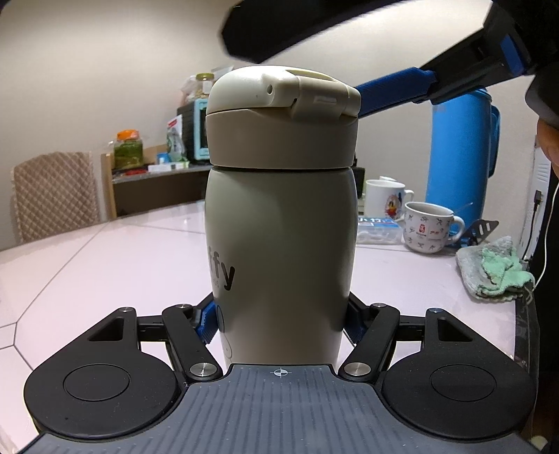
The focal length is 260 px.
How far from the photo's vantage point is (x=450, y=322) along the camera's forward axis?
7.8cm

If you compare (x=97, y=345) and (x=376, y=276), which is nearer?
(x=97, y=345)

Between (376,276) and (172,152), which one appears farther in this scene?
(172,152)

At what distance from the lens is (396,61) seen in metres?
0.818

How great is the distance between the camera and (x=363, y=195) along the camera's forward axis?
0.545 metres

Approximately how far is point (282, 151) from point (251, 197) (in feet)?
0.057

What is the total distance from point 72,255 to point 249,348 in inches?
16.64

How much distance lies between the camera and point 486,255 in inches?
11.13

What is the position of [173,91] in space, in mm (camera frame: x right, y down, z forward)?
(-587, -756, 1191)

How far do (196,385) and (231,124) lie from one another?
7.4 centimetres

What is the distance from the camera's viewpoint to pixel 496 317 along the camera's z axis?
0.211m

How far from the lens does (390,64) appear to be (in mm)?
843

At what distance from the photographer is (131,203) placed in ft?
3.538

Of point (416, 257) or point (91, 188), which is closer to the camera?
point (416, 257)

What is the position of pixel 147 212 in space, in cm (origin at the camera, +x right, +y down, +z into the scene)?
(-33.0, -4.4, 58.4)

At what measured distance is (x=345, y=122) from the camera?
81mm

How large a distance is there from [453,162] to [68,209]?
4.336 feet

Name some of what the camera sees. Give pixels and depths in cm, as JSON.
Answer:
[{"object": "pink table", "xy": [104, 258], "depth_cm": 34.4}, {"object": "tall blue jug", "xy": [461, 156], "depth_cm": 35.2}, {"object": "beige thermos bottle", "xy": [282, 258], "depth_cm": 8.5}, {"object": "green cloth", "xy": [496, 272], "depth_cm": 25.4}]
